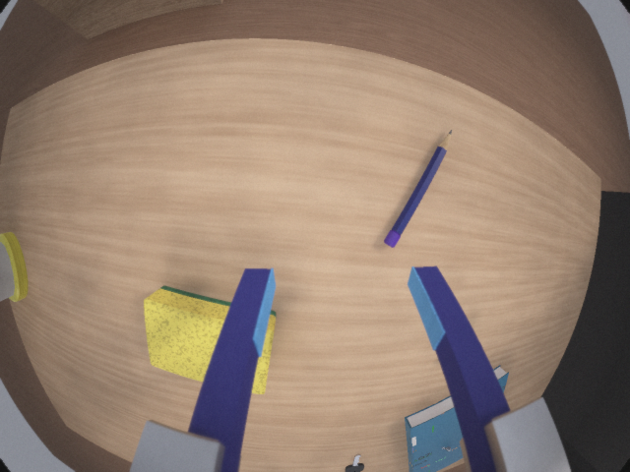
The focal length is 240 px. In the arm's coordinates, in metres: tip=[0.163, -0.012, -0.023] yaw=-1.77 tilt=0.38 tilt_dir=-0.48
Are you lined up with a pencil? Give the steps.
Pencil: at (417, 194)
Going straight down, the gripper lands at: (329, 255)
Offset right in the image ≈ 0.061 m
Offset up in the image ≈ 0.042 m
Image right, in the arm's axes = (cos(yaw), sin(yaw)) = (cos(-1.77), sin(-1.77)) = (-0.198, -0.980)
Image up, in the arm's axes = (-sin(yaw), cos(yaw)) = (0.980, -0.198)
Move = offset right * image right + offset up * image up = 0.061 * (-0.198, -0.980) + 0.042 * (0.980, -0.198) = (0.029, -0.068) m
Goal = tip + move = (0.163, -0.012) + (0.029, -0.068) = (0.192, -0.080) m
Distance to move = sqrt(0.029^2 + (-0.068)^2) = 0.074 m
Lined up (within 0.02 m)? 0.074 >= 0.02, so no
